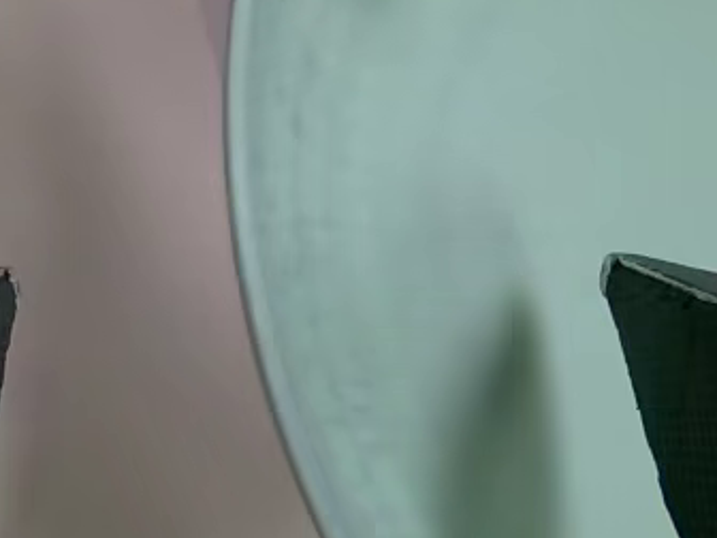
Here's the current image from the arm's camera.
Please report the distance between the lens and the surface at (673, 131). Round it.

Estimated at 14 centimeters.

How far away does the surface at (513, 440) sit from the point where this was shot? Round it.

About 11 centimeters from the camera.

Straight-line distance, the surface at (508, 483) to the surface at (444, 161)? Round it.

Roughly 4 centimeters in a straight line.

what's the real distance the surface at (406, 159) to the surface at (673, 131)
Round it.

Straight line: 5 centimeters.

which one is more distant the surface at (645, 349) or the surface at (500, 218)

The surface at (500, 218), by depth.

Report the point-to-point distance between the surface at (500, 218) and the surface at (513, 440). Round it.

Around 3 centimeters.

